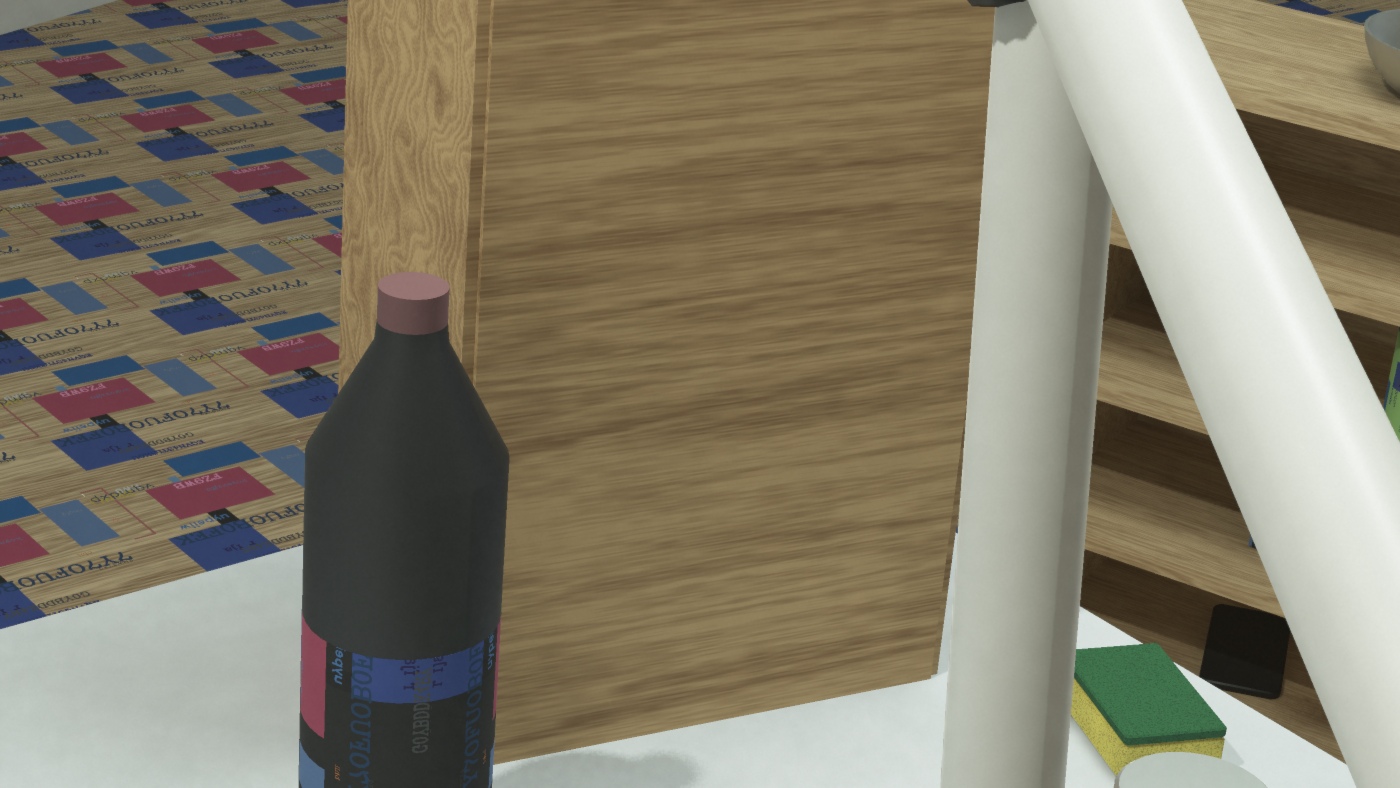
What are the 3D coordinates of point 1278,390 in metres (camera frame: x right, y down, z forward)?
(0.148, -0.001, 0.712)

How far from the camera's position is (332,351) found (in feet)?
11.752

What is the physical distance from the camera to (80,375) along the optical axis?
3.459 m

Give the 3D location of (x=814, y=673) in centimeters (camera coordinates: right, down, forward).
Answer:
(6.1, 14.9, 148.2)

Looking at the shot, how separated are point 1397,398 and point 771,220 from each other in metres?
1.204

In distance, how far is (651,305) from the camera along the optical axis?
1.337 metres

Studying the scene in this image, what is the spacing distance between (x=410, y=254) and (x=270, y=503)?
188.3 cm

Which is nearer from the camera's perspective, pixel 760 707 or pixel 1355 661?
pixel 1355 661

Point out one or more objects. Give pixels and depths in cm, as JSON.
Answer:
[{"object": "sponge", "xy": [1140, 705], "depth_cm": 145.8}]

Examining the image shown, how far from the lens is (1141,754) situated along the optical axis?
4.710ft

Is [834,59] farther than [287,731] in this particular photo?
No

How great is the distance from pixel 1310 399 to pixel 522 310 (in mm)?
646

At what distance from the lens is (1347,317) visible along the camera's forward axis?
104.73 inches

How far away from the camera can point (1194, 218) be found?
0.768 m

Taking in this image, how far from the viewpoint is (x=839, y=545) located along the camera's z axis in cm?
145.3

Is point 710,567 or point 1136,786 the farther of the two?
point 710,567

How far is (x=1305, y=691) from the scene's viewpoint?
8.693 ft

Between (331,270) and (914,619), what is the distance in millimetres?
2424
